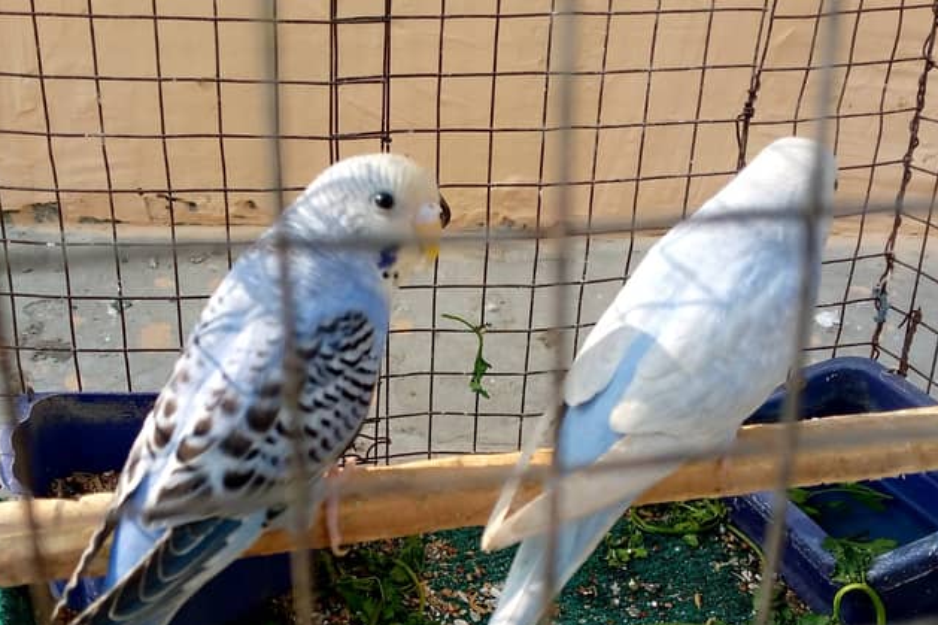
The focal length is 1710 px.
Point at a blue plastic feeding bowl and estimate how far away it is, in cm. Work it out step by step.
Location: (102, 452)
Edges: (18, 399), (248, 610)
Apparent size = √((248 - 18)² + (610 - 399)²) = 312 px
Actual size ≈ 9.5 cm
Distance from the camera = focal length · actual size / apparent size = 1710 · 9.5 / 312 = 52.1 cm
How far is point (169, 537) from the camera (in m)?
0.362
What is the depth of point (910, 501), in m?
0.557
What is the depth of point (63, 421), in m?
0.525
